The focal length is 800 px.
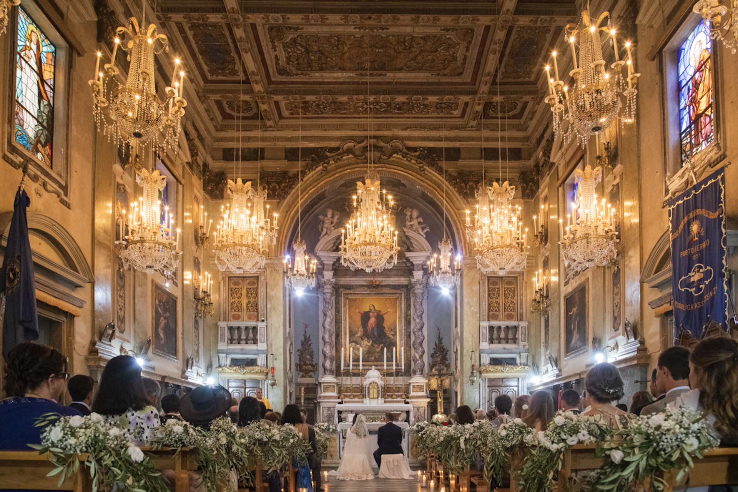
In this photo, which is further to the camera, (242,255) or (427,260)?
(427,260)

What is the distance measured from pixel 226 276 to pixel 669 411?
17.5m

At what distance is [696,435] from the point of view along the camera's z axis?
3.86m

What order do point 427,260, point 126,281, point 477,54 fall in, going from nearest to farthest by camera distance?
point 126,281, point 477,54, point 427,260

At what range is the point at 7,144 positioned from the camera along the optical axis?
358 inches

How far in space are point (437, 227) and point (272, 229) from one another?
6614mm

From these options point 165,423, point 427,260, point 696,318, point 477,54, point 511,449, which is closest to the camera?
point 165,423

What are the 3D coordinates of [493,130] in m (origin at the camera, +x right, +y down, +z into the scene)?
(3.26, -3.02, 21.02)

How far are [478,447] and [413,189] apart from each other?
13995 mm

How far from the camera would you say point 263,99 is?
61.4 ft

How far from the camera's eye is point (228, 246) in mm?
14867

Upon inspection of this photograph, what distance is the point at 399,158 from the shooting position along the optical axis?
68.8 feet

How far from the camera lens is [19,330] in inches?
326

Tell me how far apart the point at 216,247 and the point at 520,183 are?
886 centimetres

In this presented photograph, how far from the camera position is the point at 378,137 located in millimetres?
21031

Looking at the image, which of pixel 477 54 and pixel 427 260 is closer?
pixel 477 54

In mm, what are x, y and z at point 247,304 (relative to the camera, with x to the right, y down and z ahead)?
(-3136, 1511, 20641)

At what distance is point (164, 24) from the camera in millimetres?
15078

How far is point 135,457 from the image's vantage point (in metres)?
4.26

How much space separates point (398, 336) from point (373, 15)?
1339 cm

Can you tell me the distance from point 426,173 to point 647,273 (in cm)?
997

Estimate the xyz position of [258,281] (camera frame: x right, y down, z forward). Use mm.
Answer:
(-2851, 907, 20656)

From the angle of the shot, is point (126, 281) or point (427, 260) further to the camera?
point (427, 260)
